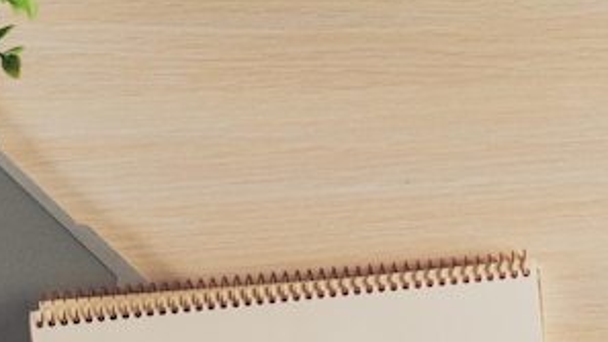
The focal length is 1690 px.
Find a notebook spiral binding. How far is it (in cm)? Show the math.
Location: (275, 289)
Edges: (33, 318), (529, 265)
Span in the image = √((529 − 33)² + (318 − 265)²) = 499 px
Actual span ≈ 18.5 cm
Depth = focal length × actual span ÷ span in the image = 1690 × 18.5 ÷ 499 = 62.7 cm
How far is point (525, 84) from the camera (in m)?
0.64
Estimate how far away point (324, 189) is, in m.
0.64
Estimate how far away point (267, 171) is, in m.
0.64
